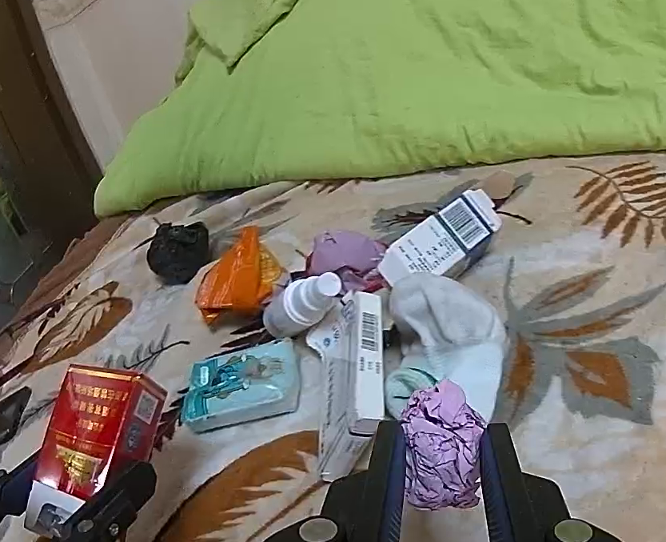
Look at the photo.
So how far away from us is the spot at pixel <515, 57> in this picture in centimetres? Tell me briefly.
50.6 cm from the camera.
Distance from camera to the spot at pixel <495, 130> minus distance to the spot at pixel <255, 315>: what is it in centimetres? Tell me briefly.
by 8.0 cm
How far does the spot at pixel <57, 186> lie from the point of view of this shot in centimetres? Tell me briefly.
It's about 108.8 cm away.
